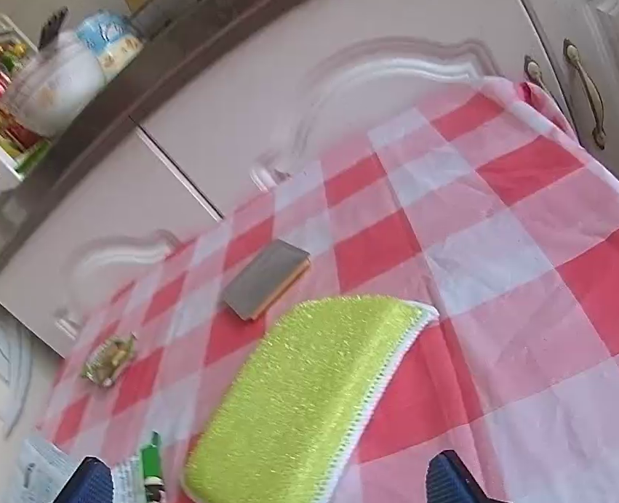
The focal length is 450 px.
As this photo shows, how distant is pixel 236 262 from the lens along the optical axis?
1.294ft

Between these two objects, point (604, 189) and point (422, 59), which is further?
point (422, 59)

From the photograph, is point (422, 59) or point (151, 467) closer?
point (151, 467)

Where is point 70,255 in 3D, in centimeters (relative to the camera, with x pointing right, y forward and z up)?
(-32.4, 54.8, 0.6)

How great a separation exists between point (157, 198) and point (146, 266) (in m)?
0.102

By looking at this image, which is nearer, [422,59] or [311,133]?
[422,59]

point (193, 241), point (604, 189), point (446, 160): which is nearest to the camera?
point (604, 189)

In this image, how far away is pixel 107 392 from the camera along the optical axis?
1.196ft

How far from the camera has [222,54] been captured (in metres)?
0.413

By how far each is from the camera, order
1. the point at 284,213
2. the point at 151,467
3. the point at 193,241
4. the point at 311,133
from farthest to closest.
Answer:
the point at 193,241, the point at 311,133, the point at 284,213, the point at 151,467

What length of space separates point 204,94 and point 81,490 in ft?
1.379

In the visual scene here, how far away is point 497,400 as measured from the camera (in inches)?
6.05

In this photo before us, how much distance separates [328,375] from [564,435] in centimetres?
10.3

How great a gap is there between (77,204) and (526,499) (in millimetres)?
549

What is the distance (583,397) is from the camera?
132 millimetres

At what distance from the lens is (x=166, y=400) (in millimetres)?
294

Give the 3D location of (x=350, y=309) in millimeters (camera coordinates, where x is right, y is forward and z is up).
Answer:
(20, 216, -28)

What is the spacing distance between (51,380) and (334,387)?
0.733 metres

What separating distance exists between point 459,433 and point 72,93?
0.518m

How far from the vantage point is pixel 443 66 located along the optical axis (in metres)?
0.412

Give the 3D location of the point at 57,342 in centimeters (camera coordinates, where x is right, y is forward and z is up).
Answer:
(-41.7, 64.2, -13.7)

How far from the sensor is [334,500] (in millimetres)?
160

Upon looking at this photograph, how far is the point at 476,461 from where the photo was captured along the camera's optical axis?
14.0 cm
